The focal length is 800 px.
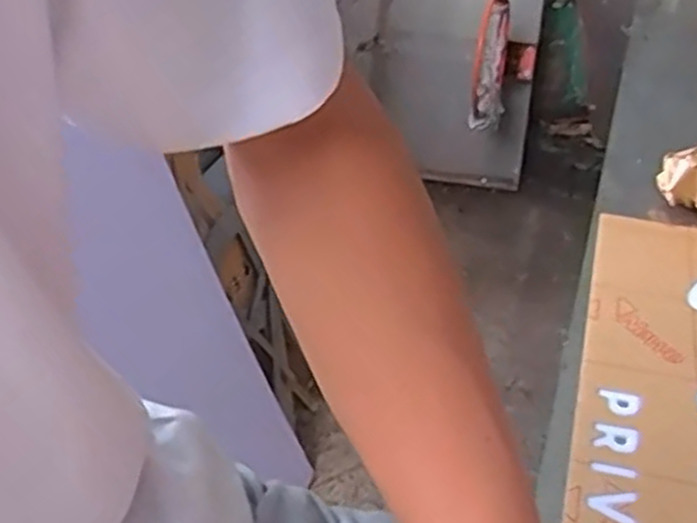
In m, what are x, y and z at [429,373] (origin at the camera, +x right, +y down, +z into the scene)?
(0.030, 0.041, 0.289)

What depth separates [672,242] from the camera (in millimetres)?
715

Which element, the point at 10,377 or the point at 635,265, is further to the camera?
the point at 635,265

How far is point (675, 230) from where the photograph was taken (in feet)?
2.387

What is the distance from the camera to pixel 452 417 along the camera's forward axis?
284 mm

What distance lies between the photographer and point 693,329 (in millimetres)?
602

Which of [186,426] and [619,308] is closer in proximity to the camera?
[186,426]

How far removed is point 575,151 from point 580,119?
112 mm

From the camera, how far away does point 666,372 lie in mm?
560

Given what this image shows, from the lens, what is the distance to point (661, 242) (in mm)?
716

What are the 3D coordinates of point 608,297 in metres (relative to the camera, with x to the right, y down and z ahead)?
(0.212, 0.030, 0.635)

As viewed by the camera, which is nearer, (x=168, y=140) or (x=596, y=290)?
(x=168, y=140)

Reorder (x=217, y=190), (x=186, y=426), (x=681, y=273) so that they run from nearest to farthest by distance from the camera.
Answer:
(x=186, y=426) < (x=681, y=273) < (x=217, y=190)

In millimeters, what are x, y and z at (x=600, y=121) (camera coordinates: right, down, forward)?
(764, -424, 2384)

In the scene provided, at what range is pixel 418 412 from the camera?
0.288 metres

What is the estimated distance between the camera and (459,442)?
0.924ft

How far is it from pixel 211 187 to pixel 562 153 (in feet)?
4.477

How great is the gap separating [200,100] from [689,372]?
0.443 meters

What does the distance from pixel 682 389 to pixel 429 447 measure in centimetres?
33.2

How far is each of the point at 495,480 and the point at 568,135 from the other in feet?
7.638

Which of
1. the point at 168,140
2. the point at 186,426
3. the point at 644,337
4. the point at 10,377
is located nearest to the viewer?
the point at 10,377

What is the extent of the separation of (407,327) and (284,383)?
52.11 inches

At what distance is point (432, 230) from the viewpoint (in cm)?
31.2
